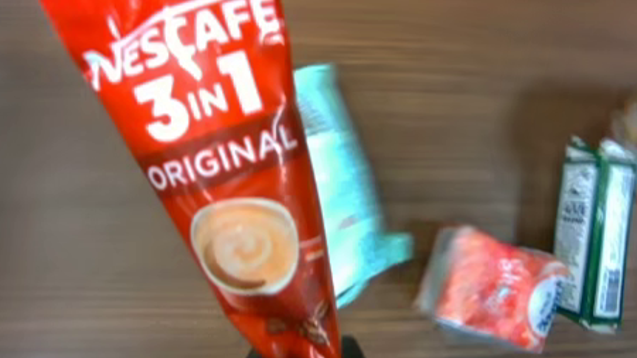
[request] Please tell me how long the green packet seen at (x=598, y=171) is.
A: 10.4 centimeters
B: 5.1 centimeters
C: 2.5 centimeters
[reply] A: 10.4 centimeters
[request] Distance, the pale teal foil packet seen at (x=368, y=249) to the green packet seen at (x=598, y=171)?
A: 14.3 centimeters
B: 34.7 centimeters
C: 22.3 centimeters
[reply] A: 14.3 centimeters
[request] What's the camera's distance to the green packet seen at (x=598, y=171)?
A: 12.0 centimeters
B: 5.6 centimeters
C: 25.9 centimeters
[reply] C: 25.9 centimeters
